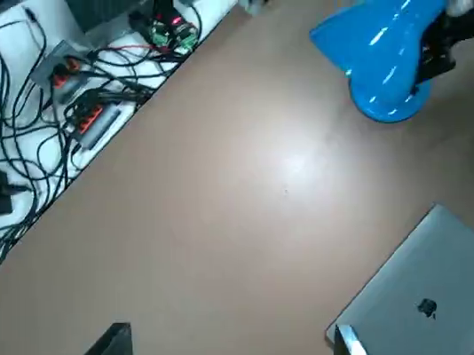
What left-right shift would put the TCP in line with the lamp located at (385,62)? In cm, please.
Right by 12.1 cm

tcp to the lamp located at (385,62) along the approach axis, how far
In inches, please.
Around 6.6 in

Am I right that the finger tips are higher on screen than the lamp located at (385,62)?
No

